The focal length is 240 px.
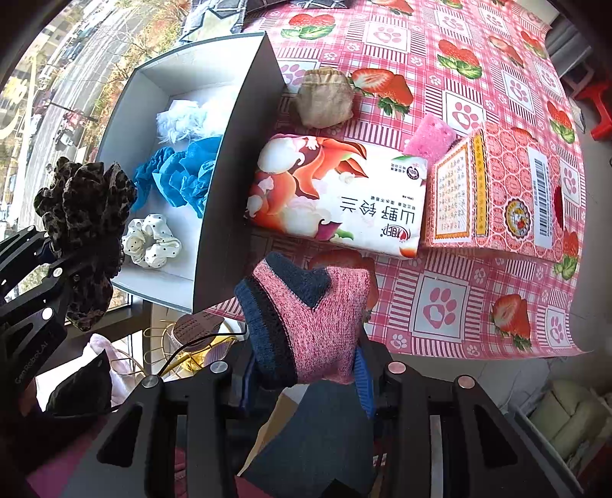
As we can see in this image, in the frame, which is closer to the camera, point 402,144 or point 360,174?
point 360,174

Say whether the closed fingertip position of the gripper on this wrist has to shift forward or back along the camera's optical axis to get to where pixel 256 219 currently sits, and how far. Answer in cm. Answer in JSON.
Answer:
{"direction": "forward", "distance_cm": 6.7}

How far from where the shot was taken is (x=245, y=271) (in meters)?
0.26

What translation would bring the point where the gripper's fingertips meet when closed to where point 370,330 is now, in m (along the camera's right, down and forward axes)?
(0.064, 0.035, 0.105)

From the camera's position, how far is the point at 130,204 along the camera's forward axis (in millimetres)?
103

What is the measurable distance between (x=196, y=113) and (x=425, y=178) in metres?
0.26

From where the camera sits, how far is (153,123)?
0.26 metres

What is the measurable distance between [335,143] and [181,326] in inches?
23.87

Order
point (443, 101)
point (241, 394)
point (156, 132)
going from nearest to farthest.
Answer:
point (241, 394)
point (443, 101)
point (156, 132)

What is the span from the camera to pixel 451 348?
21.1 centimetres

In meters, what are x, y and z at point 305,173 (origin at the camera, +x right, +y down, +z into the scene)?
(-0.003, -0.073, 0.185)

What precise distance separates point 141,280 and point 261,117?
0.22 metres

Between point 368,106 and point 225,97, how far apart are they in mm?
190

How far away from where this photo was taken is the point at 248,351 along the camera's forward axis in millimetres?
88

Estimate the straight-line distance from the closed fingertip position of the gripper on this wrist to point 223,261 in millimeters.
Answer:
114

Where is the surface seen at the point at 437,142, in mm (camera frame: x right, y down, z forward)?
(141, -131, 208)

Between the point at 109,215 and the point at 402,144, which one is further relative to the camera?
the point at 402,144

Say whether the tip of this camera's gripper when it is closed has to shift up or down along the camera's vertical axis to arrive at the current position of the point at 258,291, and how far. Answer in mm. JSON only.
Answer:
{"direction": "up", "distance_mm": 24}

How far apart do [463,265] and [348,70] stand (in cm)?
28.7

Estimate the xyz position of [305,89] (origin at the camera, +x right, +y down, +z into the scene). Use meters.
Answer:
(-0.003, -0.191, 0.211)

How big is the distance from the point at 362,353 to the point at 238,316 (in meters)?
0.19

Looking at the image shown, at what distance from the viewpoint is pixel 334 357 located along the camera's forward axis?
88 mm

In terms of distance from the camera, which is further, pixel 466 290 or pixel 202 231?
pixel 466 290

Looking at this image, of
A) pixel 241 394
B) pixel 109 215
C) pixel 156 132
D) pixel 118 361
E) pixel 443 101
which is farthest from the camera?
pixel 118 361

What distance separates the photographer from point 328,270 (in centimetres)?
9.8

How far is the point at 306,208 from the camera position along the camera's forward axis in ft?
0.61

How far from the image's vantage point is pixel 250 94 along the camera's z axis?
17.2cm
